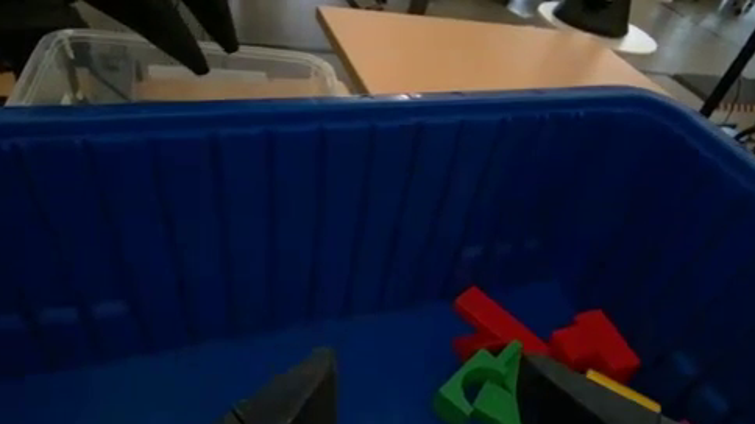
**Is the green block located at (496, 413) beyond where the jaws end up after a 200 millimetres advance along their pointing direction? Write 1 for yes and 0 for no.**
1

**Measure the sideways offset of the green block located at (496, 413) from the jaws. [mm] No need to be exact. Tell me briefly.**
Around 79 millimetres to the right.

